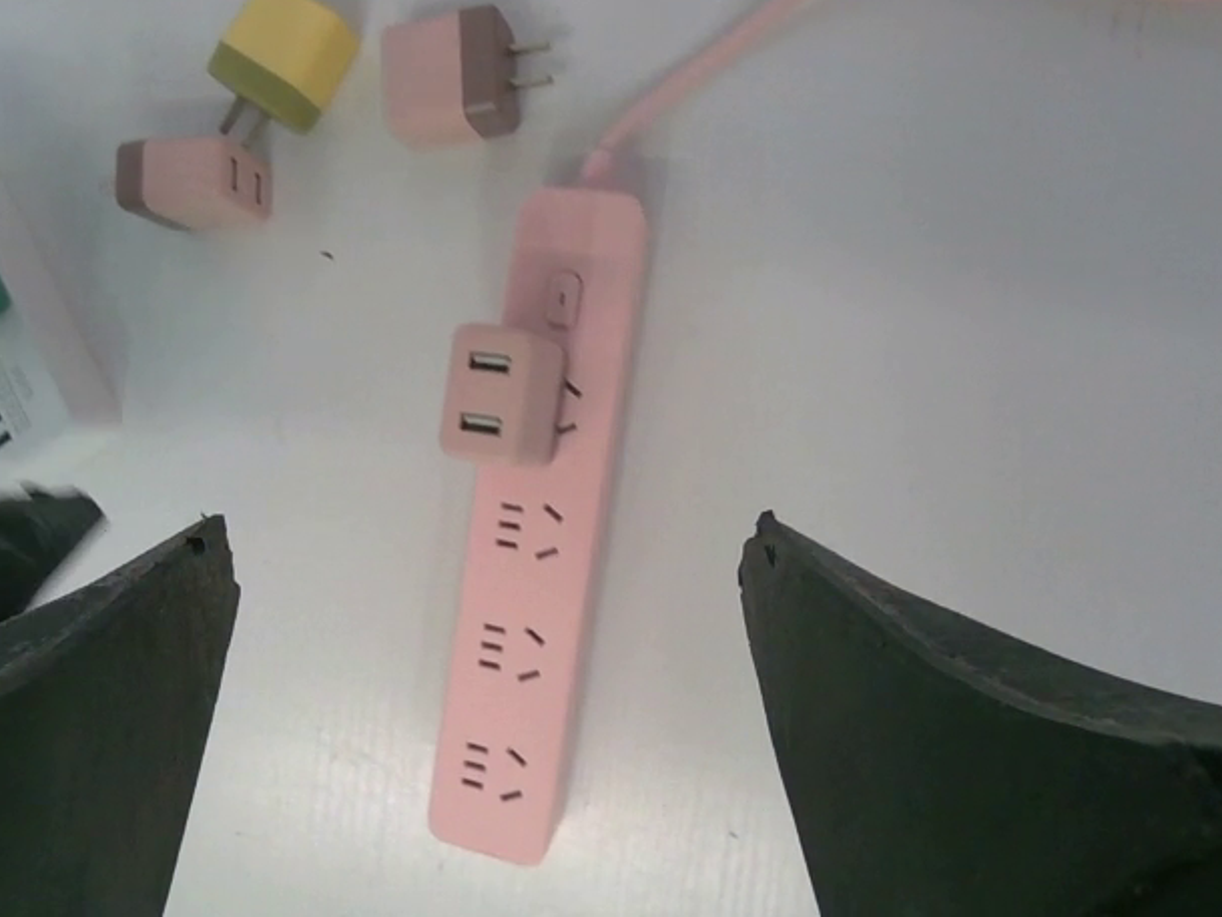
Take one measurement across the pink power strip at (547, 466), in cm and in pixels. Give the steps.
Physical size ≈ 22.8 cm
Endpoints: (487, 854), (590, 190)
Size in the image = sqrt((590 - 487)^2 + (854 - 190)^2) = 672 px
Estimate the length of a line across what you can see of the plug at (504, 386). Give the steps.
Physical size ≈ 3.9 cm
Endpoints: (494, 463), (513, 329)
Size in the image = sqrt((513 - 494)^2 + (463 - 329)^2) = 135 px
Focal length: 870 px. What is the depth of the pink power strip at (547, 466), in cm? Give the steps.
Depth = focal length * physical size / size in the image = 870 * 22.8 / 672 = 29.5 cm
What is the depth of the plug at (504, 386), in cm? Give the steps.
Depth = focal length * physical size / size in the image = 870 * 3.9 / 135 = 25.1 cm
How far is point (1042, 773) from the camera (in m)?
0.068
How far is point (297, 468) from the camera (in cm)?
34.8
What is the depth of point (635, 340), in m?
0.313
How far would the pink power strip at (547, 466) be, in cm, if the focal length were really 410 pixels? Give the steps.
Depth = focal length * physical size / size in the image = 410 * 22.8 / 672 = 13.9 cm
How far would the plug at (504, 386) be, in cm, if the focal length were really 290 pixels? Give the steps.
Depth = focal length * physical size / size in the image = 290 * 3.9 / 135 = 8.4 cm
